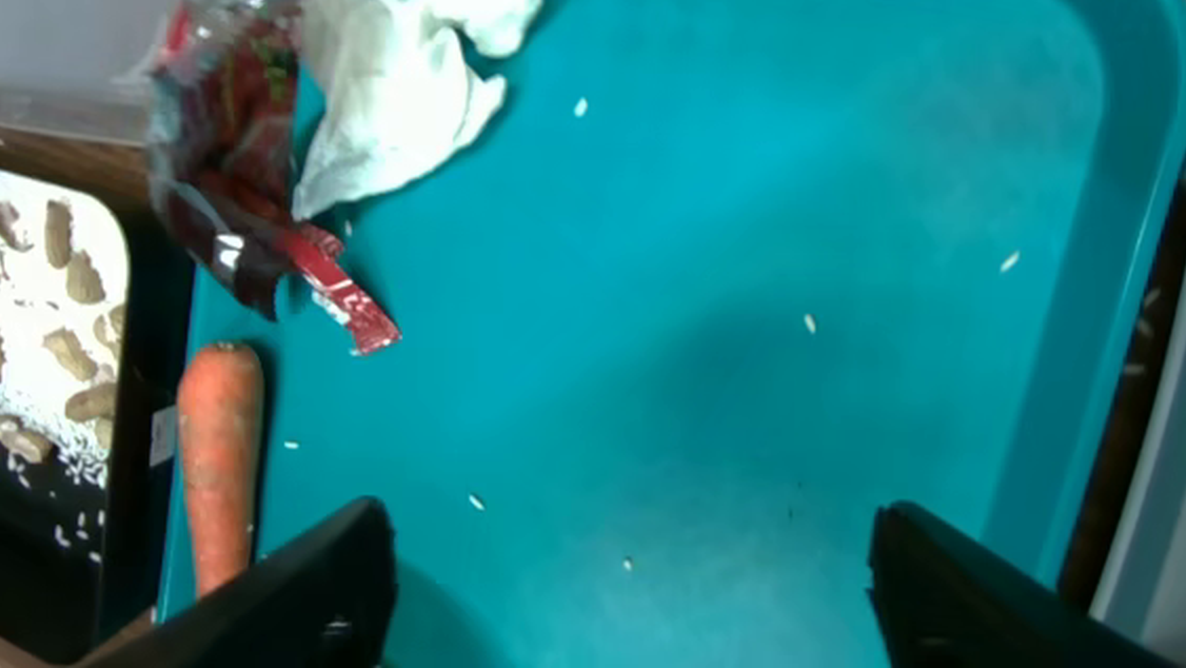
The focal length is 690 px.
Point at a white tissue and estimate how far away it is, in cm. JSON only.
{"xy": [411, 110], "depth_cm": 21.2}
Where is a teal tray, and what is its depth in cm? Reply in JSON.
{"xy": [871, 152], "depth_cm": 19.6}
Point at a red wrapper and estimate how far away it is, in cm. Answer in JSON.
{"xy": [224, 79], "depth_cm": 18.5}
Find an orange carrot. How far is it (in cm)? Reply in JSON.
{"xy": [224, 376], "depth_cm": 24.7}
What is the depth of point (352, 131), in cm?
21.3
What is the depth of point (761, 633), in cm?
21.5
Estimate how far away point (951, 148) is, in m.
0.189
